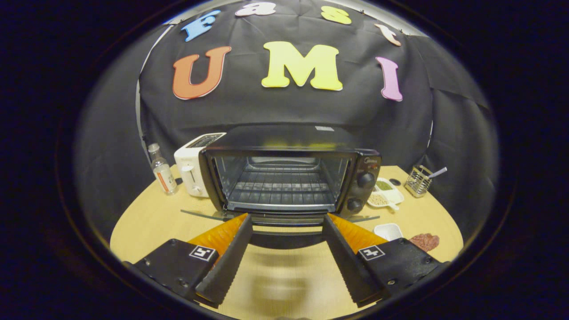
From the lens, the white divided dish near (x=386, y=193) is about 38.2 cm away.
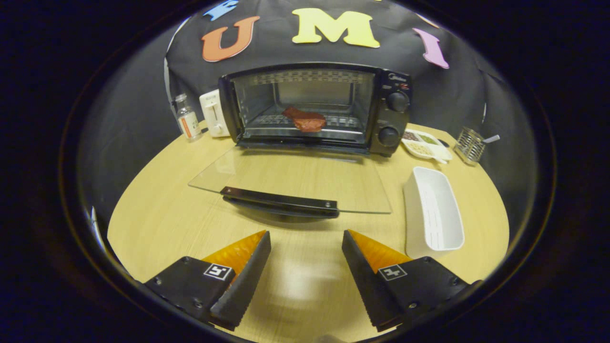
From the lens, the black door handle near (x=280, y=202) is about 15.8 cm away.
